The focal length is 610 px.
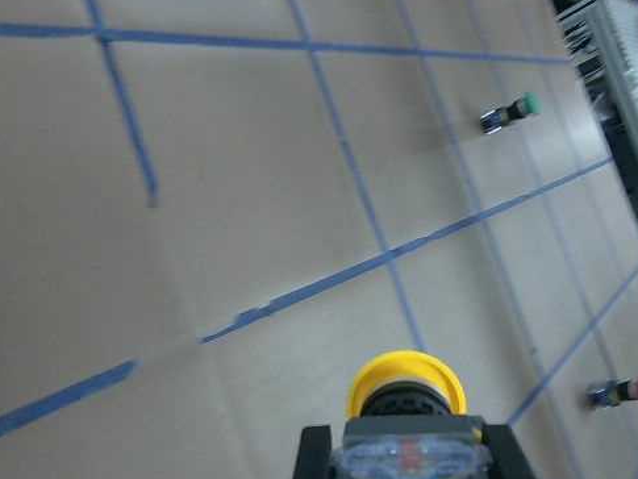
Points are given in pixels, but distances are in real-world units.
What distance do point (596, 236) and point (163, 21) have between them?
3.034ft

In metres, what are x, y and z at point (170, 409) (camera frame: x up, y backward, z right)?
(-0.114, -0.415, -0.099)

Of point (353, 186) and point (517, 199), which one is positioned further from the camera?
point (517, 199)

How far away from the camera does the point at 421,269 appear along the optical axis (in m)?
0.682

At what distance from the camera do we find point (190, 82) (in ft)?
1.709

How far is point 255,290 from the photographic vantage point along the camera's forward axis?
0.501 m

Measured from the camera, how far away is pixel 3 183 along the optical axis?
38.6cm

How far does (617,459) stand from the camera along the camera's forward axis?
90.1 centimetres

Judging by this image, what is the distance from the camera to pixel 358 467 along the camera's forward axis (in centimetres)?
13.2

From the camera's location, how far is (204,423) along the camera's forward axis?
1.411 feet

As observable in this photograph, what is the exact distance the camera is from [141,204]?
17.71 inches

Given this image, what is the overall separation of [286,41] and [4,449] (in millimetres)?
453

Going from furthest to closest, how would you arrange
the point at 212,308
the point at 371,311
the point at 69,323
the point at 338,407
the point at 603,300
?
the point at 603,300 → the point at 371,311 → the point at 338,407 → the point at 212,308 → the point at 69,323

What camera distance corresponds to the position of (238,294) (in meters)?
0.486

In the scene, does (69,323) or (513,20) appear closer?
(69,323)

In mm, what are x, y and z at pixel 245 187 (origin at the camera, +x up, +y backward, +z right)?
(45, -528, -63)

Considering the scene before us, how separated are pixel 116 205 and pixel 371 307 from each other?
26.9cm

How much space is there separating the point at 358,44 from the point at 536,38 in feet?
2.207

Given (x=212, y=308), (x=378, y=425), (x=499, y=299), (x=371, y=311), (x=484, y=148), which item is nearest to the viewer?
(x=378, y=425)

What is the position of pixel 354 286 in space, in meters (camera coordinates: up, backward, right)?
(-0.045, -0.589, 0.034)

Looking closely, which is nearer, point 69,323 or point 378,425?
point 378,425

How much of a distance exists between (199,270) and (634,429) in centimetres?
85.7

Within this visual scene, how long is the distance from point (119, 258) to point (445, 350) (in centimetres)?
38.1
